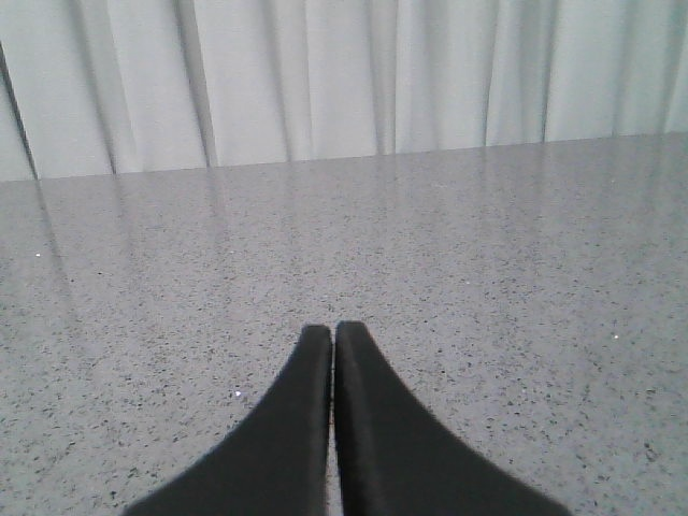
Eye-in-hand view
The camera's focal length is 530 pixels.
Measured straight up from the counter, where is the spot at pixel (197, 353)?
0.0 inches
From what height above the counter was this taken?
7.5 inches
